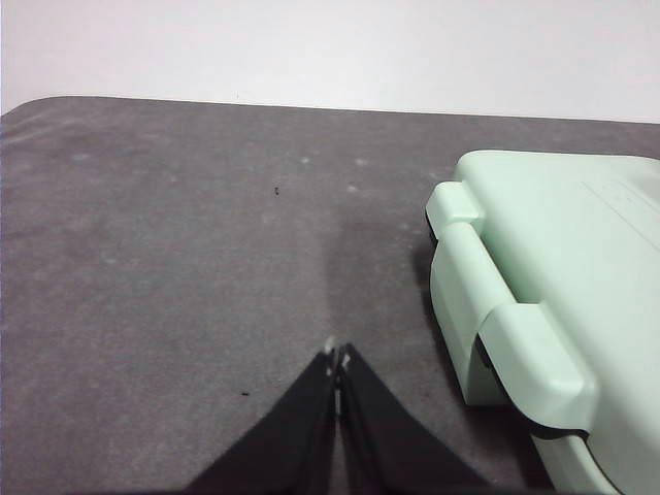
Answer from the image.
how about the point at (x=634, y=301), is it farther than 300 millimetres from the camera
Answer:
No.
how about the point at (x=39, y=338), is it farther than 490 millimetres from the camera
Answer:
No.
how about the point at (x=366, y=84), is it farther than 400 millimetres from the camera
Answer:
Yes.
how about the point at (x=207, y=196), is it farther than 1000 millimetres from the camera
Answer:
No.
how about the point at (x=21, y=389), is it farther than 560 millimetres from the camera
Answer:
No.
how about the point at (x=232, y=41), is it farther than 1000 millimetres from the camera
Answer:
No.
